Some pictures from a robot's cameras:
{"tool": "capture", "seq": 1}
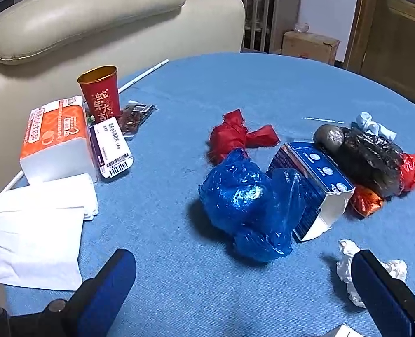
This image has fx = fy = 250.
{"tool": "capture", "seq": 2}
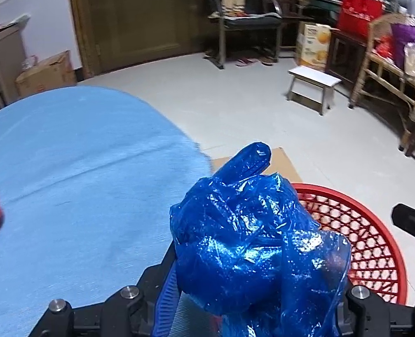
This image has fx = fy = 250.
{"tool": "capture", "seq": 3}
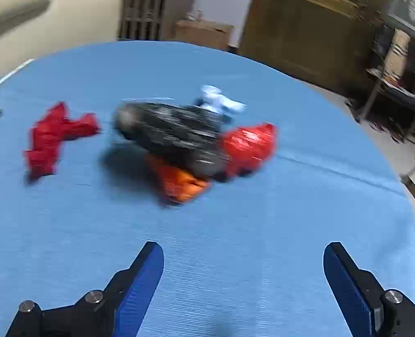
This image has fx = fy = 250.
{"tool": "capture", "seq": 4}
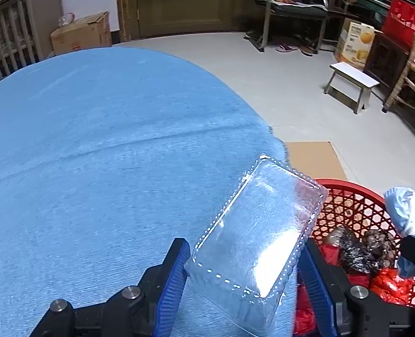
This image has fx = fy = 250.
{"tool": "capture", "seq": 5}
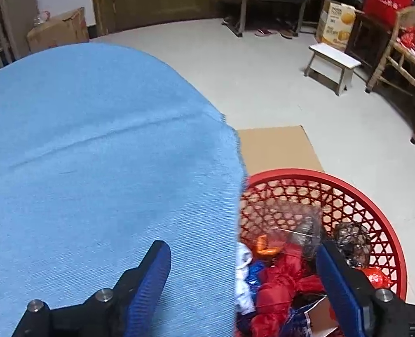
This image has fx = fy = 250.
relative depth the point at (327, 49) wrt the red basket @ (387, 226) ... 110.7 cm
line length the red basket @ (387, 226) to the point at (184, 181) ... 23.6 cm
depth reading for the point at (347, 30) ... 167.0 cm
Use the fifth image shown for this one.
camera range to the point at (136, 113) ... 29.1 cm
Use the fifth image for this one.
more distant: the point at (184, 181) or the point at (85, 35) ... The point at (85, 35)
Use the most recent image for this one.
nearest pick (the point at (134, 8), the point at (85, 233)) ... The point at (85, 233)
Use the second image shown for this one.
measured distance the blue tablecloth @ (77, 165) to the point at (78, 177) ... 2.7 cm
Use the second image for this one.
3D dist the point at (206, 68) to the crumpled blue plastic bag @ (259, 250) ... 220.0 cm
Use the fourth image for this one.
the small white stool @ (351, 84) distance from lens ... 133.0 cm
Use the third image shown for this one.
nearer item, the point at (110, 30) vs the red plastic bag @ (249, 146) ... The red plastic bag @ (249, 146)
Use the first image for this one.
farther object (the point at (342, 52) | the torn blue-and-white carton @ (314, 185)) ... The point at (342, 52)
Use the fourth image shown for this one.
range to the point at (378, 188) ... 98.8 cm
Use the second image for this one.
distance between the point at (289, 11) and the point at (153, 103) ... 180.6 cm
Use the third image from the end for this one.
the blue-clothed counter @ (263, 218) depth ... 24.8 cm
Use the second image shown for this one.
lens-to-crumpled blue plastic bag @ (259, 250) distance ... 8.4 cm
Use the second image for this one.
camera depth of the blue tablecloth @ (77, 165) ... 30.5 cm
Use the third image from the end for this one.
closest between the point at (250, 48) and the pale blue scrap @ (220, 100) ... The pale blue scrap @ (220, 100)
